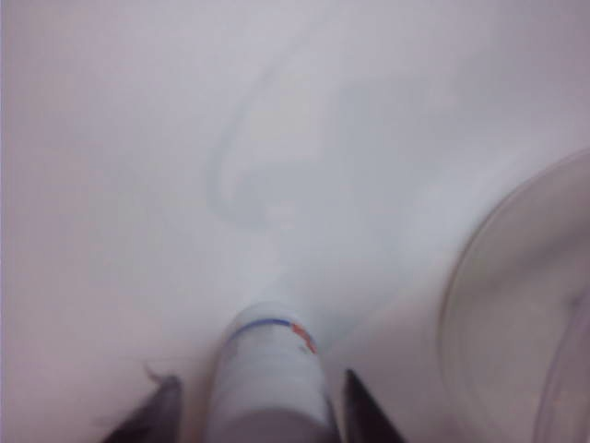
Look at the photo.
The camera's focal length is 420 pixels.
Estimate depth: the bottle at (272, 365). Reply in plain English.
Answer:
From the viewpoint of this photo, the bottle at (272, 365) is 10.1 cm away.
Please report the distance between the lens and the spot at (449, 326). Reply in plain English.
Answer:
The camera is separated from the spot at (449, 326) by 15.6 cm.
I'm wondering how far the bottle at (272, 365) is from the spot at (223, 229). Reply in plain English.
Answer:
The spot at (223, 229) and the bottle at (272, 365) are 5.9 cm apart.
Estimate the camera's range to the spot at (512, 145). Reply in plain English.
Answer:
The photo places the spot at (512, 145) at a depth of 14.9 cm.
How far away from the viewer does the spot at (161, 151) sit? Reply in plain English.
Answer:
The range from the camera to the spot at (161, 151) is 14.1 cm.
